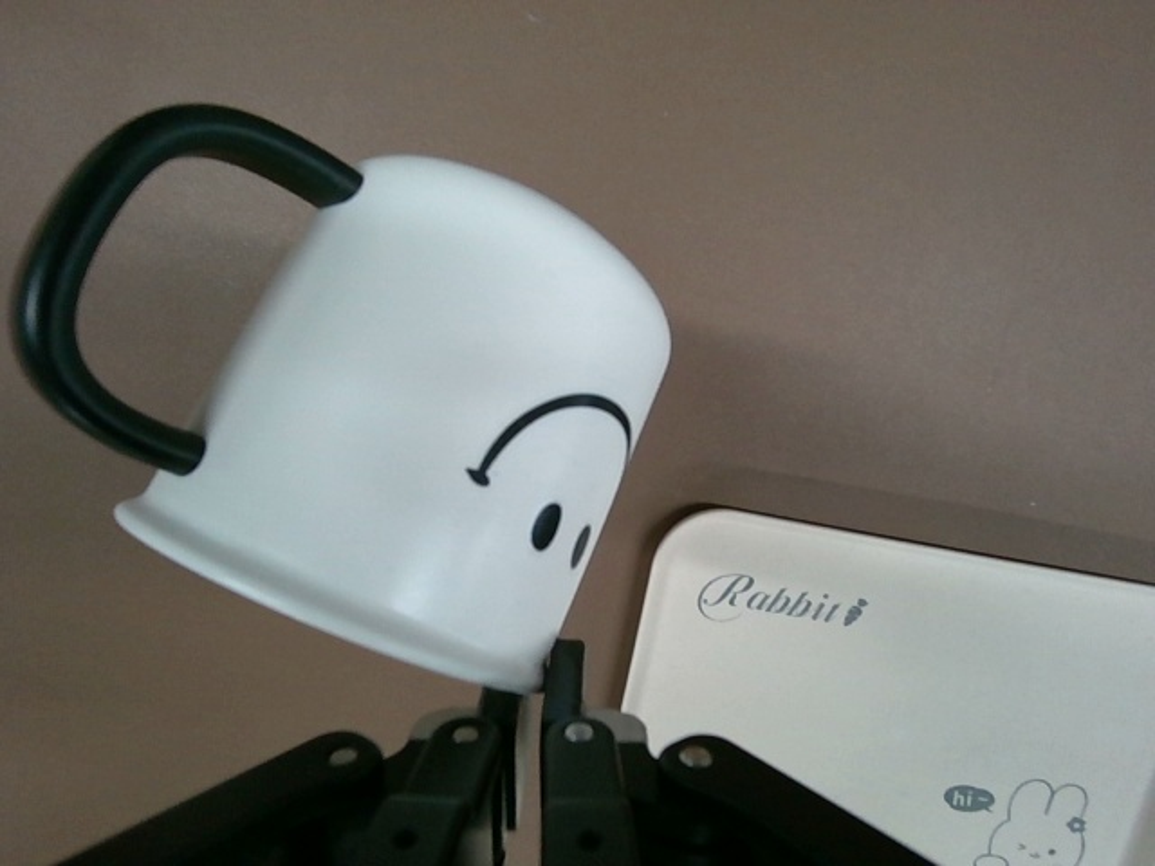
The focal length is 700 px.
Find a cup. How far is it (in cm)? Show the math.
Pixel: (406, 442)
Edge pixels: (30, 251), (616, 485)
Apparent span = sqrt((616 - 30)**2 + (485 - 251)**2) = 631 px
Real span ~ 9.8 cm
Depth = focal length * real span / apparent span = 700 * 9.8 / 631 = 10.9 cm
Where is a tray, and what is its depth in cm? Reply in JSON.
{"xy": [903, 686], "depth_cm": 36.9}
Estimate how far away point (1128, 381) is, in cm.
34.1
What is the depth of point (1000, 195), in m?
0.326
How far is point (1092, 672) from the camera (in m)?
0.366
